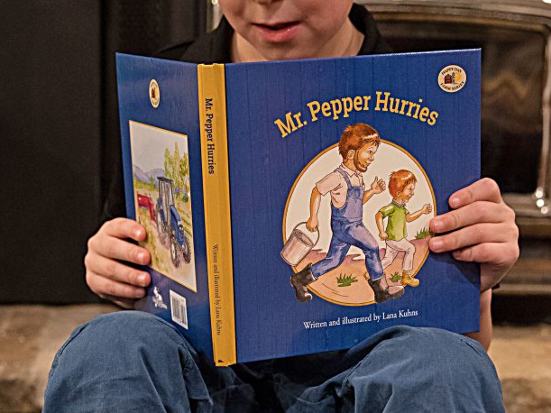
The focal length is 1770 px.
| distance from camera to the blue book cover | 1.57 metres. |
